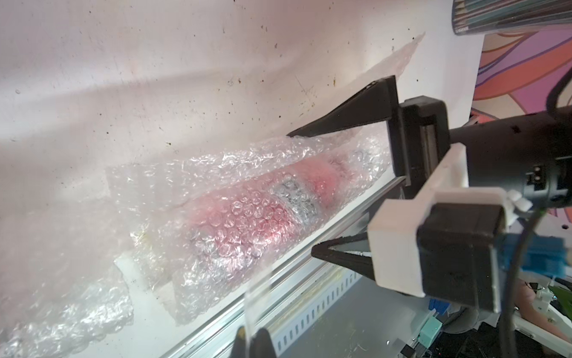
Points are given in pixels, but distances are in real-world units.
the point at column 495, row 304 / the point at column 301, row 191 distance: 5.7 inches
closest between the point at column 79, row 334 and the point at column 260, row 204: the point at column 79, row 334
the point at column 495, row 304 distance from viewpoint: 4.9 inches
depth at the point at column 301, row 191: 9.7 inches
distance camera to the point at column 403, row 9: 14.5 inches
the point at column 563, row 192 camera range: 7.7 inches
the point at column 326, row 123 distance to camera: 8.3 inches
